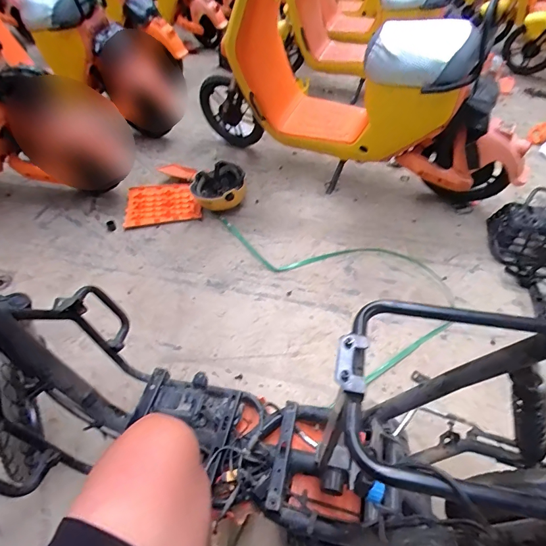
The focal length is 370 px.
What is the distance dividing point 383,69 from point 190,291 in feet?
3.422

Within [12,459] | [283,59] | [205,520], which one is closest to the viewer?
[205,520]

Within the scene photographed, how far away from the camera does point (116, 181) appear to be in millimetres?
1815

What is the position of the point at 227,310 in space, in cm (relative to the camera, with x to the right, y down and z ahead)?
(-15.4, 12.7, 125.4)

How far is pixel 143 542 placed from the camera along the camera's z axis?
15.29 inches

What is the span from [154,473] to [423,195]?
1624 millimetres

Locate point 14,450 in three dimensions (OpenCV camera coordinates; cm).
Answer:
(-48.3, 33.1, 68.5)

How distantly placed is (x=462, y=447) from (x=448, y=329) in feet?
1.867

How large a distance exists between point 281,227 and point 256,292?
1.167 feet

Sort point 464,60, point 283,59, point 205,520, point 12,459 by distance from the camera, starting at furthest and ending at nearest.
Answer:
point 283,59
point 464,60
point 12,459
point 205,520

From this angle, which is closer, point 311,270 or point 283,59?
point 311,270

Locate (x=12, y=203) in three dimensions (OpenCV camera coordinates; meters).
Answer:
(-1.101, -0.293, 1.548)

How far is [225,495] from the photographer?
0.631 metres

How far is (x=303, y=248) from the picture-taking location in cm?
145.1

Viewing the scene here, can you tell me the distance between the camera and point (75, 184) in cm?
166.5

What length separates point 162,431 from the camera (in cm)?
47.2

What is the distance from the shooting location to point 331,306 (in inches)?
49.80

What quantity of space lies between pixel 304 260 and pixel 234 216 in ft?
1.258

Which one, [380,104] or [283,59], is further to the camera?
[283,59]

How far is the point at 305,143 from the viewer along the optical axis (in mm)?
1777

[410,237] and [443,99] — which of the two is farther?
[410,237]

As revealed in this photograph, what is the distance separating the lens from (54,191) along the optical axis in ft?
5.100

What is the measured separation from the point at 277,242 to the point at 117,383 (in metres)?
0.764
